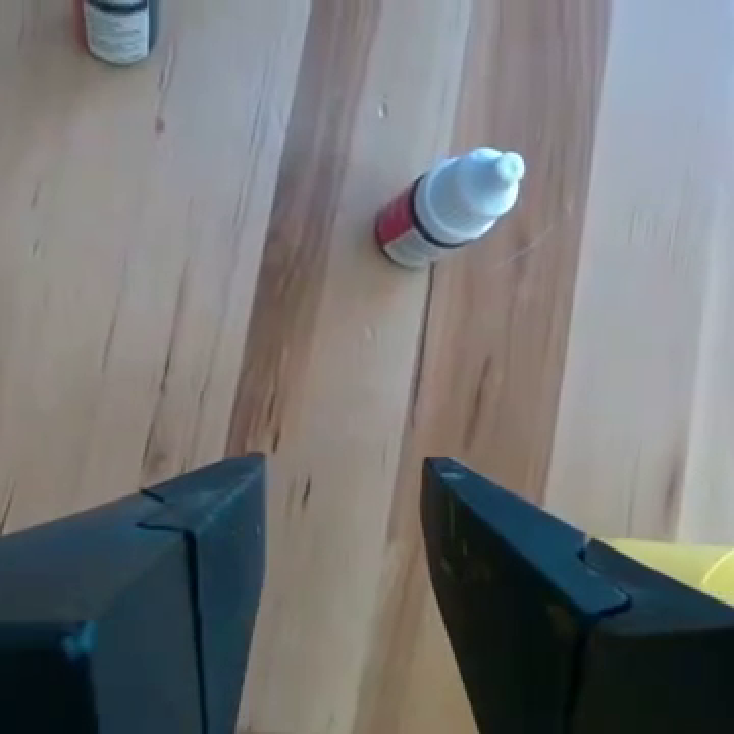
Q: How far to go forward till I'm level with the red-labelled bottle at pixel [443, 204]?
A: About 1.9 in
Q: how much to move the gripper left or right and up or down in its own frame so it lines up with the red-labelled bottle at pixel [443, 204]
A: Right 0.9 in / up 1.5 in
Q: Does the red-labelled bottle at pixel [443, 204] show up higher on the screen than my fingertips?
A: Yes
